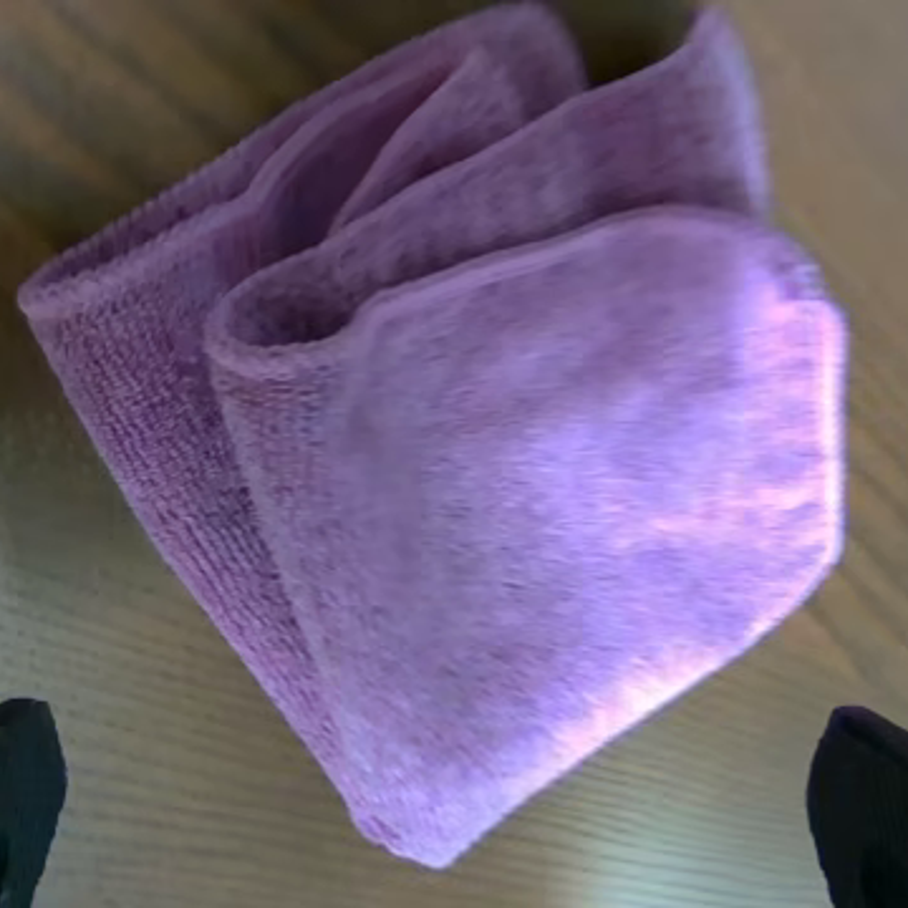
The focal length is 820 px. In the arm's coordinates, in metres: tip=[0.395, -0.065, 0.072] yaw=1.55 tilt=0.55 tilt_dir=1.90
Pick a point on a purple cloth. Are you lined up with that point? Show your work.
Purple cloth: pixel (447, 351)
Where the gripper would land: (257, 570)
Error right in the picture ≈ 0.035 m
Error up in the picture ≈ 0.037 m
Picture right, in the arm's axes = (cos(yaw), sin(yaw)) = (cos(1.55), sin(1.55)) = (0.021, 1.000)
Picture up, in the arm's axes = (-sin(yaw), cos(yaw)) = (-1.000, 0.021)
Move = error right × picture right + error up × picture up = 0.035 × (0.021, 1.000) + 0.037 × (-1.000, 0.021) = (-0.036, 0.036) m
New position = tip + move = (0.395, -0.065) + (-0.036, 0.036) = (0.359, -0.029) m
Length of the move = √((-0.036)² + 0.036²) = 0.051 m
Lined up (within 0.02 m)? 0.051 ≥ 0.02, so no
